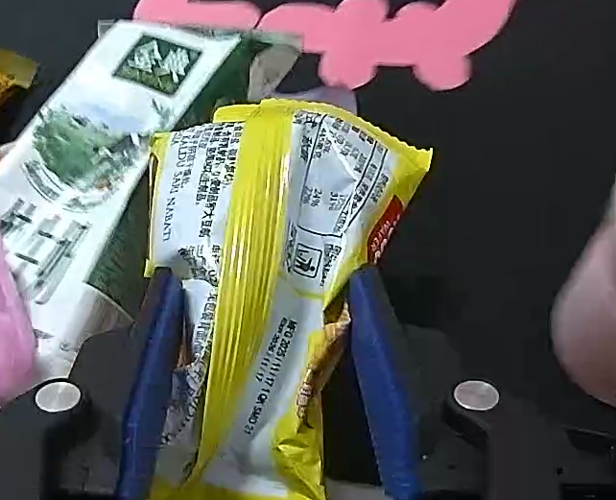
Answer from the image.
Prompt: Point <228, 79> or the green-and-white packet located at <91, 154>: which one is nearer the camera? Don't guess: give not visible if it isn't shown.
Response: The green-and-white packet located at <91, 154>

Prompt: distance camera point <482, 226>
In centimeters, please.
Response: 20.3cm

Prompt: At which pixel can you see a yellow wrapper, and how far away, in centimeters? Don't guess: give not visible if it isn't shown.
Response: <263, 260>, 11.3cm

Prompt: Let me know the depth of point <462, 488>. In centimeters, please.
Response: 7.2cm

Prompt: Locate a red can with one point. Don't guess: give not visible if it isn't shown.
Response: not visible

